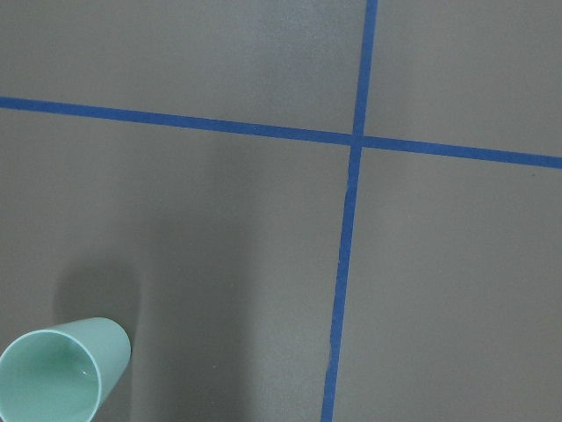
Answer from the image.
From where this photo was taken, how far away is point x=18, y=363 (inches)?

11.6 in.

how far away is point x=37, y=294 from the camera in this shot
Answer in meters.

0.361 m.

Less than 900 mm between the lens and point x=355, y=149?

Yes.

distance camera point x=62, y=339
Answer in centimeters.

34.4 cm.

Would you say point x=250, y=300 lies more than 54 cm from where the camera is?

No.

